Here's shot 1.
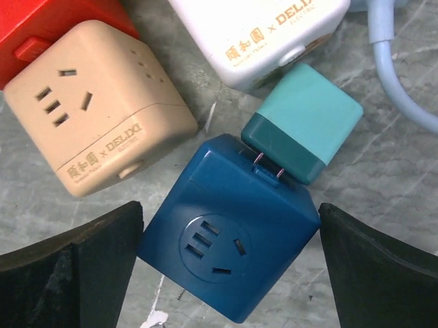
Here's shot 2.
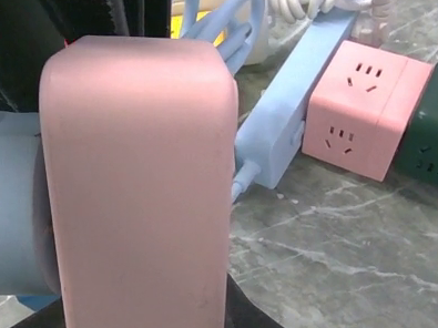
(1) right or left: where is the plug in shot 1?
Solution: left
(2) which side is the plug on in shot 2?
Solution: right
